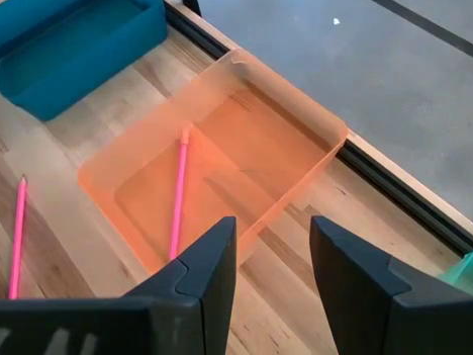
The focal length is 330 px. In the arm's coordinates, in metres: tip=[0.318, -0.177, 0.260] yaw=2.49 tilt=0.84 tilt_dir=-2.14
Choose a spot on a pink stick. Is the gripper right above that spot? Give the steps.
Pink stick: pixel (177, 193)
Going straight down, the gripper lands at: (280, 307)
Error right in the image ≈ -0.121 m
Error up in the image ≈ 0.130 m
Image right, in the arm's axes = (cos(yaw), sin(yaw)) = (cos(2.49), sin(2.49)) = (-0.795, 0.606)
Image up, in the arm's axes = (-sin(yaw), cos(yaw)) = (-0.606, -0.795)
Move = error right * image right + error up * image up = -0.121 * (-0.795, 0.606) + 0.130 * (-0.606, -0.795) = (0.017, -0.177) m
Goal = tip + move = (0.318, -0.177) + (0.017, -0.177) = (0.335, -0.354) m
Length of the move = sqrt(0.017^2 + (-0.177)^2) = 0.178 m
Lined up (within 0.02 m)? 0.178 >= 0.02, so no
